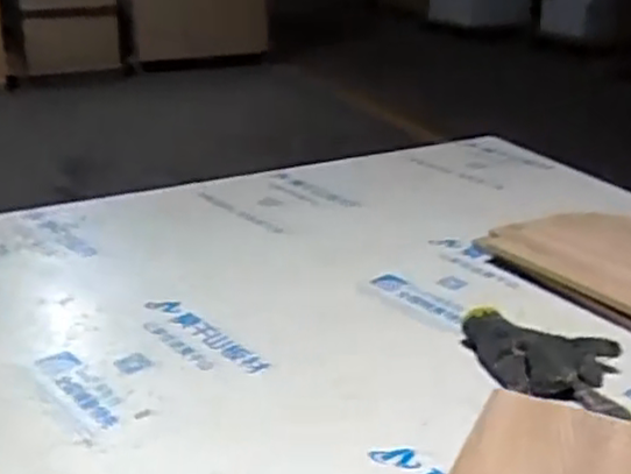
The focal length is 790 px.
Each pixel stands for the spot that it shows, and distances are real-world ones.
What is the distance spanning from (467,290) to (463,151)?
0.617 metres

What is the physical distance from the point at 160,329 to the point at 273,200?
46.6 cm

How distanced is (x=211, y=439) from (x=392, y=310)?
340mm

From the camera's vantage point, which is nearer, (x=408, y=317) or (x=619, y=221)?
(x=408, y=317)

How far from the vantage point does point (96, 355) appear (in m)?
0.913

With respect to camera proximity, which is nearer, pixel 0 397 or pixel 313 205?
pixel 0 397

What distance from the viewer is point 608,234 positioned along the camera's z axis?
1189 mm

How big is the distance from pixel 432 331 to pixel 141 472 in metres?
0.409

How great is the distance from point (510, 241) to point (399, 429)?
0.445 meters

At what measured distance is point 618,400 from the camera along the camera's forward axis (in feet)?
2.753

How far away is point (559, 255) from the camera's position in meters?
1.089

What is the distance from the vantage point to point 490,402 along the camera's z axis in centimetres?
80.8

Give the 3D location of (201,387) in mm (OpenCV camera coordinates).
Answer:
(-122, 162, 859)

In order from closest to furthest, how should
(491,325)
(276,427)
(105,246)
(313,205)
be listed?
1. (276,427)
2. (491,325)
3. (105,246)
4. (313,205)

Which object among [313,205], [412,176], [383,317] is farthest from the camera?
[412,176]

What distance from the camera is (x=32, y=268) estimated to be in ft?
3.652

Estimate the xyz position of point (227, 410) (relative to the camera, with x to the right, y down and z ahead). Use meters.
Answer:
(-0.090, 0.178, 0.818)

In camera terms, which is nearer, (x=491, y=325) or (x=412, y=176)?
(x=491, y=325)

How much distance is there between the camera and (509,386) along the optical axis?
839 millimetres

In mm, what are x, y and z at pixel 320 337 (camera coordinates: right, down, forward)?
(7, 124, 984)

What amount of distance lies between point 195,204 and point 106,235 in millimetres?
166

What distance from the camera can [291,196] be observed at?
1405 mm

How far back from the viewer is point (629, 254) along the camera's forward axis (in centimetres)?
110.8
